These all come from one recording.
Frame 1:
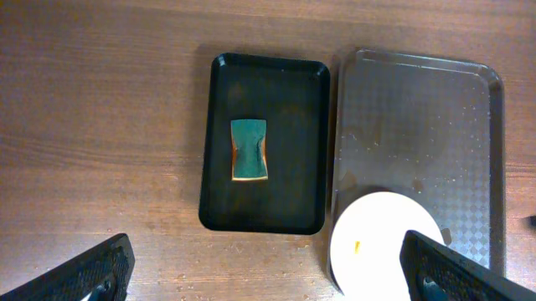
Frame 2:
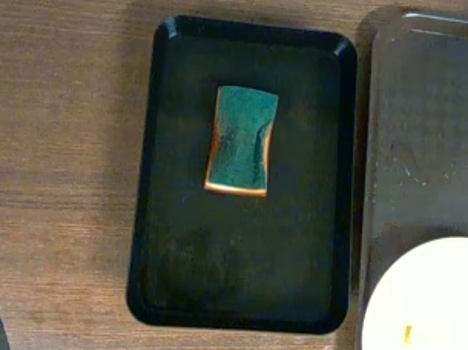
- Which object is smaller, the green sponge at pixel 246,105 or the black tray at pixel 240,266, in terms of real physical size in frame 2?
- The green sponge.
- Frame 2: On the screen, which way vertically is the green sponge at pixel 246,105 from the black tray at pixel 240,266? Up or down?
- Up.
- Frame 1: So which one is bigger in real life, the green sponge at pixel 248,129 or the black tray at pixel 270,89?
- The black tray.
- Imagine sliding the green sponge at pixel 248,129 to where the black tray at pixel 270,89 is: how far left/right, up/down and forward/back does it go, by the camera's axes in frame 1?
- Right 3.5 cm, up 7.1 cm, forward 3.9 cm.
